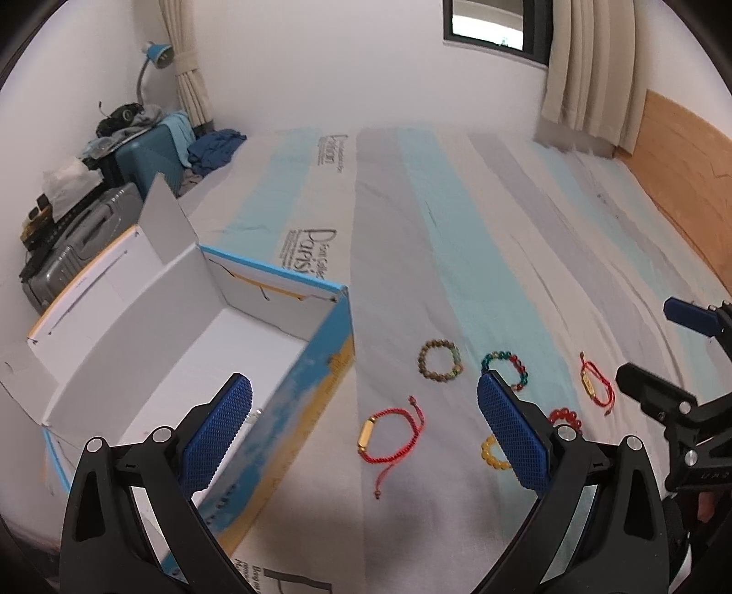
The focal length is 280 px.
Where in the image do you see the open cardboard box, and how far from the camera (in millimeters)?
(293, 366), 199 millimeters

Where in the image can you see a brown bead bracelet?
[440,361]

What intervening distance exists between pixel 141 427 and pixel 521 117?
156.7 centimetres

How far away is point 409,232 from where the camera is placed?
542 millimetres

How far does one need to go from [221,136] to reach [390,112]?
2.221ft

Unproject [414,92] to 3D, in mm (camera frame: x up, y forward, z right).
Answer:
(828, 882, 203)

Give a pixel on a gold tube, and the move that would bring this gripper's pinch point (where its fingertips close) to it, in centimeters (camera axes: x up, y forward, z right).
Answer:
[366, 435], offset (-10.5, 13.5, 0.3)

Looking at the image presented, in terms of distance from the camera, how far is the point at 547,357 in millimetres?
327

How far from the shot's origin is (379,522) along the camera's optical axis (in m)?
0.208

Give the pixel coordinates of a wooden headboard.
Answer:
(676, 174)

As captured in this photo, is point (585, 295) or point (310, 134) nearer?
point (585, 295)

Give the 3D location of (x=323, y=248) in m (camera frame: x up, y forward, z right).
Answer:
(0.095, 0.512, -0.074)

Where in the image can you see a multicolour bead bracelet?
(505, 368)

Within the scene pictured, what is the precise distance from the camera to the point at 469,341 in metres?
0.357

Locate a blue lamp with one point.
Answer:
(158, 53)

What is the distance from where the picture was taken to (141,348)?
0.893ft

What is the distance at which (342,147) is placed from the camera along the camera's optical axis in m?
0.852

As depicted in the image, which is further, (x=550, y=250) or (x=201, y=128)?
(x=201, y=128)

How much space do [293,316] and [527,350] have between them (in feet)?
1.039

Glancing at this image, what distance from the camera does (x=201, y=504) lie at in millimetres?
124

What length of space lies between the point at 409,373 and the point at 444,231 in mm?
338

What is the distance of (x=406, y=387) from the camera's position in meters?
0.312

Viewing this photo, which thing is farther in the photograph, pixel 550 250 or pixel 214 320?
pixel 550 250
